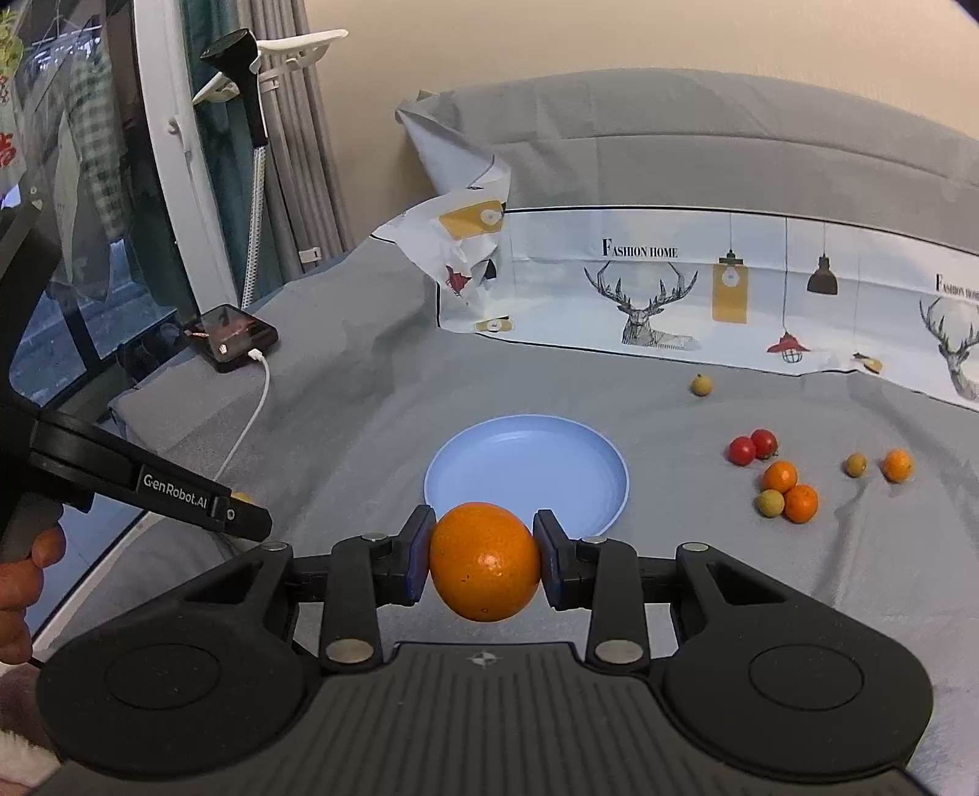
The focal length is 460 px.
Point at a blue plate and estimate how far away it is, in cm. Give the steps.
Pixel: (518, 463)
Endpoints: (434, 457), (628, 487)
Span in the image = sqrt((628 - 434)^2 + (487 - 457)^2) = 196 px
Real span ≈ 19.7 cm
Depth = focal length * real span / span in the image = 460 * 19.7 / 196 = 46.2 cm
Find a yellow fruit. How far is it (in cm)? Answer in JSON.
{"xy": [770, 501], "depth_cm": 37.0}
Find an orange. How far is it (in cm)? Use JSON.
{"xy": [484, 562], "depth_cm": 11.2}
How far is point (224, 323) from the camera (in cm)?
46.2
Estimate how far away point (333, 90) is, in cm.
91.2
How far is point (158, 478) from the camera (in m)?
0.130
